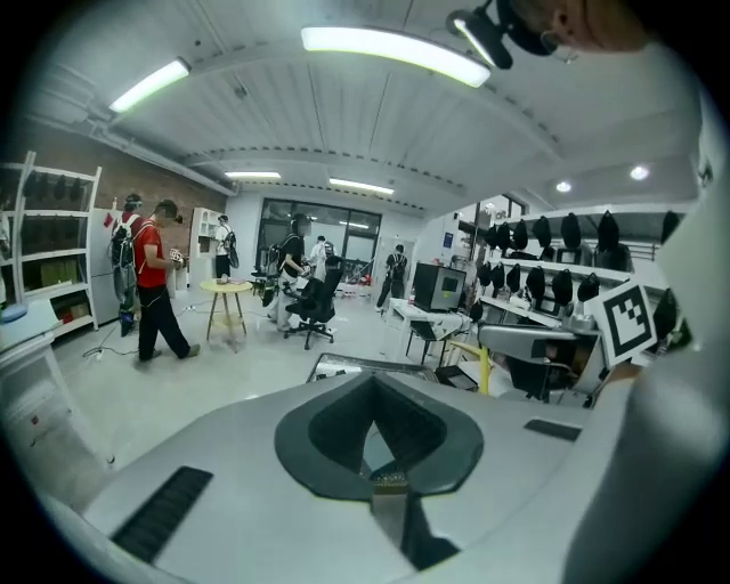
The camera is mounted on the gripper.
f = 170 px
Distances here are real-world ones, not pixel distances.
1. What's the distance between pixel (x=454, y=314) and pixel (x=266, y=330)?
2.46 m or so.
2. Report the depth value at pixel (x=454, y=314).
Estimated at 1.77 m.
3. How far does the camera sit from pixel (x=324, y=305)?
Maybe 2.05 m.
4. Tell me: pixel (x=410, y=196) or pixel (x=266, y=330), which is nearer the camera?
It looks like pixel (x=266, y=330) is nearer.
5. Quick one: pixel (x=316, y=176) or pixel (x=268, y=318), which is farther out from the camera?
That's pixel (x=316, y=176).
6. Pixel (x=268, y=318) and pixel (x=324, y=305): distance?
Just about 1.27 m.
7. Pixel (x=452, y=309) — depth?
Approximately 1.77 m.
